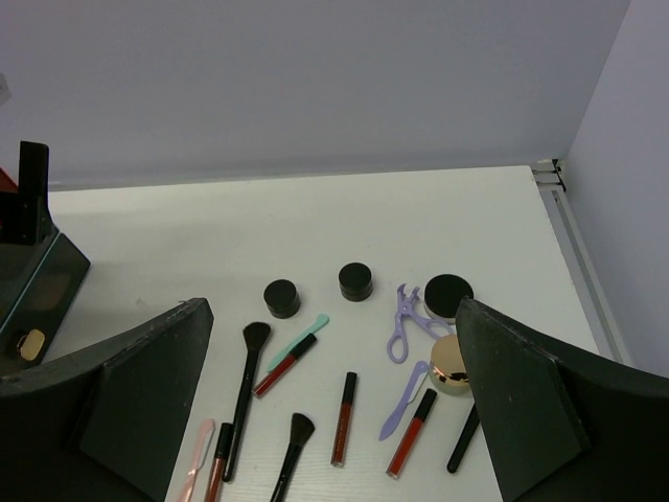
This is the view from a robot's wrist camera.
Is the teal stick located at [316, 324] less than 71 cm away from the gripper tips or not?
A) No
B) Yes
B)
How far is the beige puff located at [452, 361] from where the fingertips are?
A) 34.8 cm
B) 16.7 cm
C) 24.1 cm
A)
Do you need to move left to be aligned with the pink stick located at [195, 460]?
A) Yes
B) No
A)
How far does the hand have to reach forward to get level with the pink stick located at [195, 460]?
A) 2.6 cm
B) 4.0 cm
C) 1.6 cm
B)
